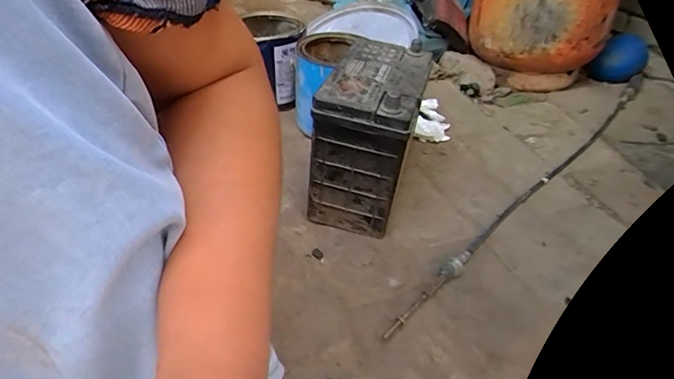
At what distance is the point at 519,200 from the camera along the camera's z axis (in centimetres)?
70.4

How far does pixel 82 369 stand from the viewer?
0.603 ft

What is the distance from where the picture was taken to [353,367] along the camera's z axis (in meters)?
0.482

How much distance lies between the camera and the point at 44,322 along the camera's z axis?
168 millimetres

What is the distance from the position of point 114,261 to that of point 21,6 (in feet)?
0.293

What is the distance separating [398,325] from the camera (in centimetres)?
50.9

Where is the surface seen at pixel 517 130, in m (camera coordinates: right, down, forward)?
(0.364, -0.120, 0.866)

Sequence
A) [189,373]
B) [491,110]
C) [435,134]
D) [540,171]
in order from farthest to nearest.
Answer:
[491,110], [435,134], [540,171], [189,373]

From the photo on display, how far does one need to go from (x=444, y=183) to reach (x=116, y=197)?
2.108 feet

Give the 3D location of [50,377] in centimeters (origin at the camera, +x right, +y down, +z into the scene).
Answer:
(-12.5, 8.2, 18.7)

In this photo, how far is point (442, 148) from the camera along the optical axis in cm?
81.5

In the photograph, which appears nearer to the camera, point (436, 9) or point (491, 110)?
point (491, 110)

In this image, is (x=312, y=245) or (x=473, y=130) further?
(x=473, y=130)

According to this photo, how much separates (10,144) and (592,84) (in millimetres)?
1147

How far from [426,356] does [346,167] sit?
250 mm

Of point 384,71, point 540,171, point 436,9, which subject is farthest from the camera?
point 436,9

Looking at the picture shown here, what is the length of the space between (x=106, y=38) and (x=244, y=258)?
0.344 feet

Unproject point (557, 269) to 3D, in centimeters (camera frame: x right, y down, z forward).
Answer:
(31.0, 11.3, 60.3)

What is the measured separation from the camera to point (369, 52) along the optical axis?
2.146 feet

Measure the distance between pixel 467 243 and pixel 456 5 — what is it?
28.84 inches

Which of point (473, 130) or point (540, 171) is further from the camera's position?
point (473, 130)

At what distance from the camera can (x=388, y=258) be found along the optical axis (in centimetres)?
60.3

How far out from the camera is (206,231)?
0.197 m
